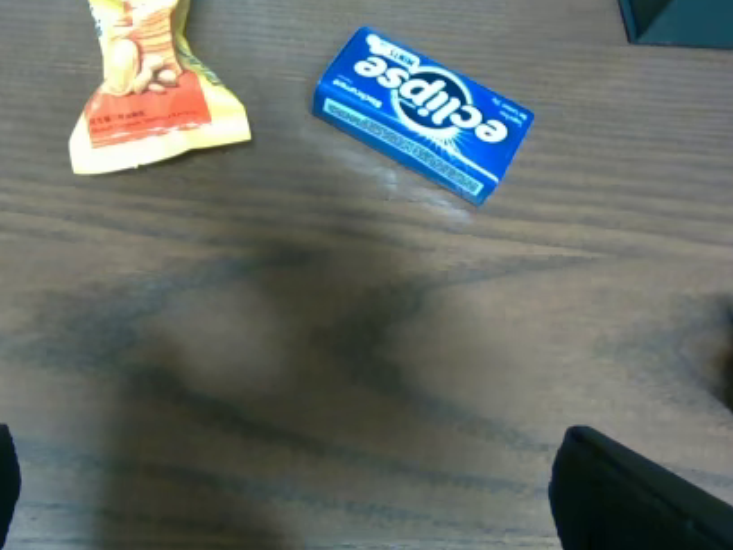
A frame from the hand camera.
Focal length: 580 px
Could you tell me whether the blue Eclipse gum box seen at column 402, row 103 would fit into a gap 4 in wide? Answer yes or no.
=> yes
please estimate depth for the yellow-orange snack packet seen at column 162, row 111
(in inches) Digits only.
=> 8.3
